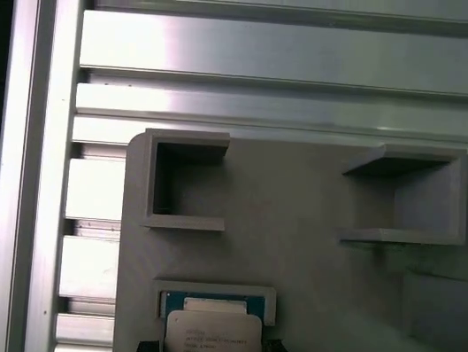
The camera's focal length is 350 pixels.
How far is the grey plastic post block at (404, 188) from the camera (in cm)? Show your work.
Real size ≈ 3.8 cm
Edges: (402, 242), (406, 146)
Apparent size = √((406 - 402)² + (242 - 146)²) = 96 px
Depth = focal length · real size / apparent size = 350 · 3.8 / 96 = 13.9 cm
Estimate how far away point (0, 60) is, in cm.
104.2
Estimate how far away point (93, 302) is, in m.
0.181
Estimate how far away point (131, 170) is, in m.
0.176
